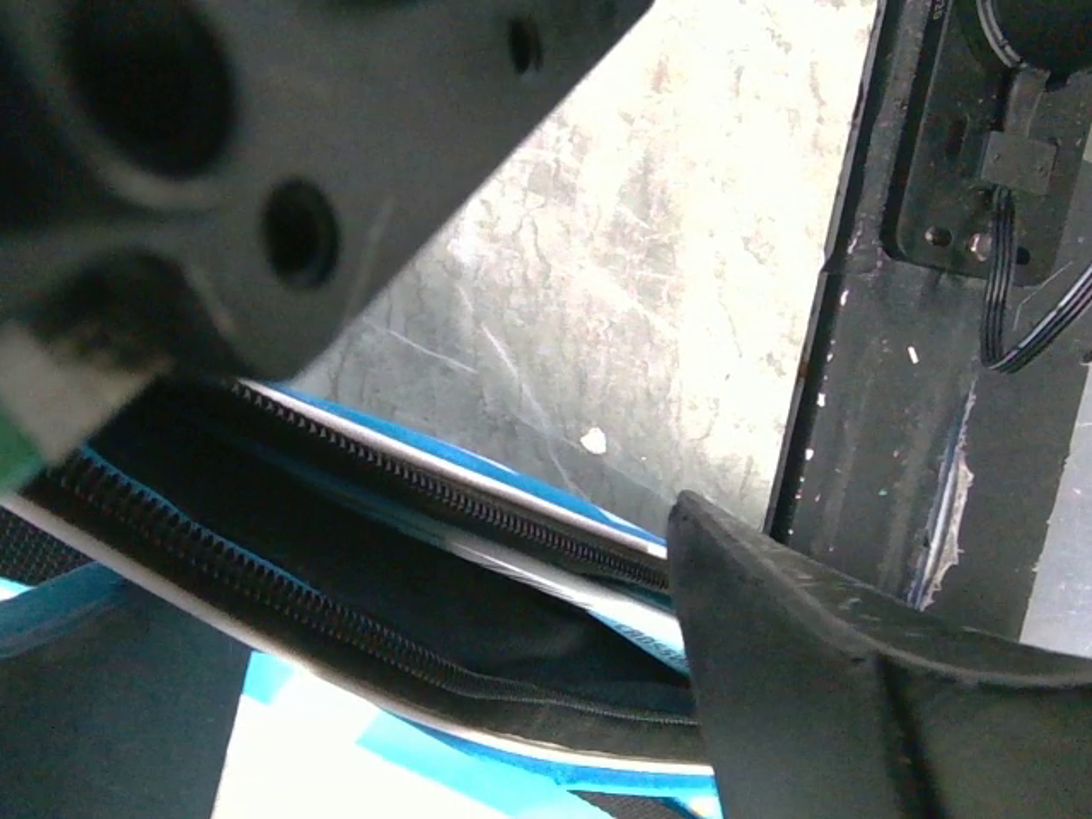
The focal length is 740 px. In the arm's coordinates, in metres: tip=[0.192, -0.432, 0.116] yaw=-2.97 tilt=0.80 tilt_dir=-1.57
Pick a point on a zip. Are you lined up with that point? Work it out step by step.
Zip: at (181, 541)
Where the gripper would land if it went straight down: (473, 500)
Gap right in the picture ≈ -0.047 m
Gap up in the picture ≈ 0.004 m
Picture right, in the arm's axes = (cos(yaw), sin(yaw)) = (cos(-2.97), sin(-2.97)) = (-0.985, -0.171)
Picture up, in the arm's axes = (-sin(yaw), cos(yaw)) = (0.171, -0.985)
Move = gap right × picture right + gap up × picture up = -0.047 × (-0.985, -0.171) + 0.004 × (0.171, -0.985) = (0.047, 0.004) m
Goal = tip + move = (0.192, -0.432) + (0.047, 0.004) = (0.239, -0.428) m
Length of the move = √(0.047² + 0.004²) = 0.047 m
Lined up (within 0.02 m)? 0.047 ≥ 0.02, so no
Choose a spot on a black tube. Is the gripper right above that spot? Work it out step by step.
Black tube: at (1060, 34)
Where the gripper would land if it went straight down: (473, 500)
Gap right in the picture ≈ 0.199 m
Gap up in the picture ≈ 0.134 m
Picture right, in the arm's axes = (cos(yaw), sin(yaw)) = (cos(-2.97), sin(-2.97)) = (-0.985, -0.171)
Picture up, in the arm's axes = (-sin(yaw), cos(yaw)) = (0.171, -0.985)
Move = gap right × picture right + gap up × picture up = 0.199 × (-0.985, -0.171) + 0.134 × (0.171, -0.985) = (-0.173, -0.166) m
Goal = tip + move = (0.192, -0.432) + (-0.173, -0.166) = (0.019, -0.598) m
Length of the move = √((-0.173)² + (-0.166)²) = 0.240 m
Lined up (within 0.02 m)? 0.240 ≥ 0.02, so no
